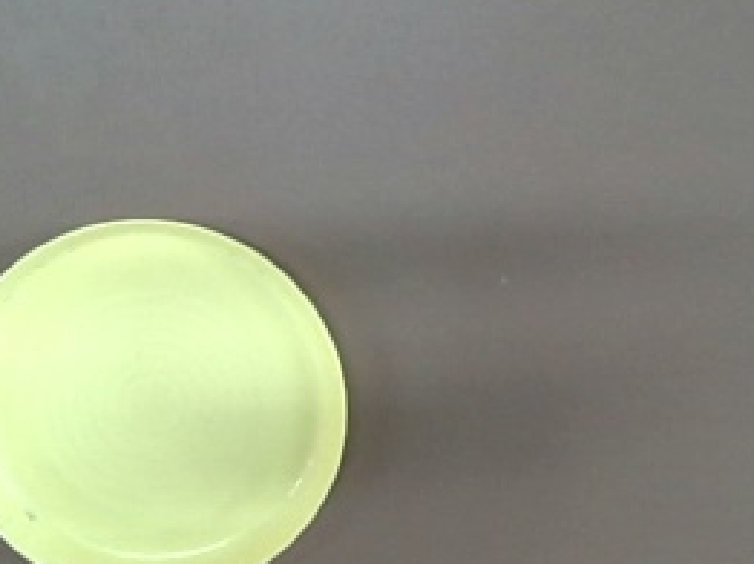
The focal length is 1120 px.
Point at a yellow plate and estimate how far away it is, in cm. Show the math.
Position in the image: (142, 375)
Edges: (7, 271), (284, 547)
Apparent span = √((284 − 7)² + (547 − 271)²) = 391 px
Real span ≈ 18.4 cm
Depth = focal length × real span ÷ apparent span = 1120 × 18.4 ÷ 391 = 52.7 cm
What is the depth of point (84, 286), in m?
0.519
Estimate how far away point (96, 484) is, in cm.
53.9
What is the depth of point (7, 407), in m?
0.527
